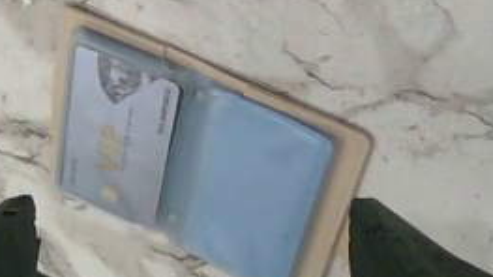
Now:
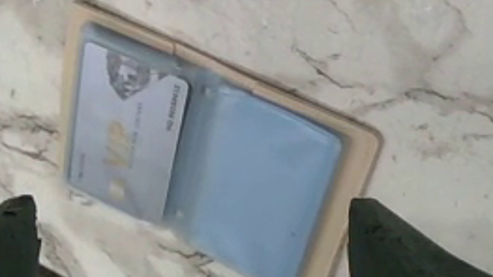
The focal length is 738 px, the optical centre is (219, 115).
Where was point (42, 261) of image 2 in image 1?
[38, 264]
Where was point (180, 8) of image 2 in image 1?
[171, 11]
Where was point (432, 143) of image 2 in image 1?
[422, 143]
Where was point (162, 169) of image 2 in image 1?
[154, 172]
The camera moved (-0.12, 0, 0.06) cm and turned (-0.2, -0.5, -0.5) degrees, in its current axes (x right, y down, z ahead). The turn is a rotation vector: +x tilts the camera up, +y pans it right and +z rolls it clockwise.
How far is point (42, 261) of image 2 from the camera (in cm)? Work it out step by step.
Match in image 1: (38, 264)
Lens distortion: small
Without the rotation = (38, 264) rotated by (0.2, 0.5, 0.5) degrees = (44, 259)
Shift in x = 44 - 42 = 2 px, too small to triangulate
Depth by eye: about 45.4 cm
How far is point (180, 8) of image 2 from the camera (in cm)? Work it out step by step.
Match in image 1: (171, 11)
Lens distortion: small
Without the rotation = (171, 11) rotated by (0.2, 0.5, 0.5) degrees = (178, 8)
Shift in x = 178 - 180 = -2 px, too small to triangulate
Depth by eye: about 32.7 cm
